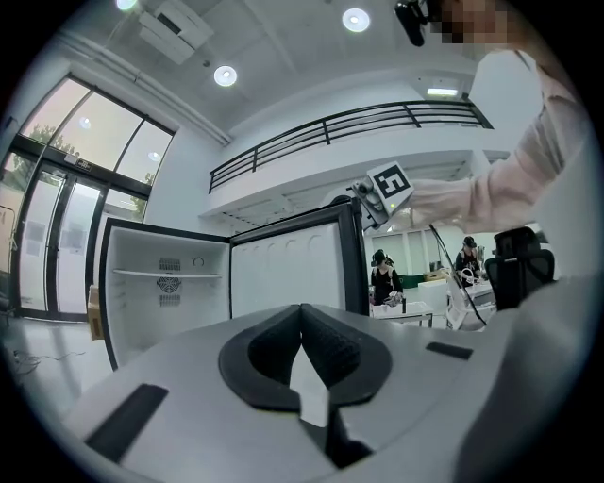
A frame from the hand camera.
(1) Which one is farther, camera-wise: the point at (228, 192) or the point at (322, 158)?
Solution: The point at (228, 192).
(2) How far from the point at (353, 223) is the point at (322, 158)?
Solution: 2.07 meters.
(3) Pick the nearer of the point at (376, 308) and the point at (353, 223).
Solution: The point at (353, 223).
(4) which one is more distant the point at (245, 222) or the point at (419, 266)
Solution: The point at (419, 266).
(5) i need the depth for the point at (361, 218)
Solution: 0.27 meters.
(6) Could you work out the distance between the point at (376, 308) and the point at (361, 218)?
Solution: 1.81 meters.
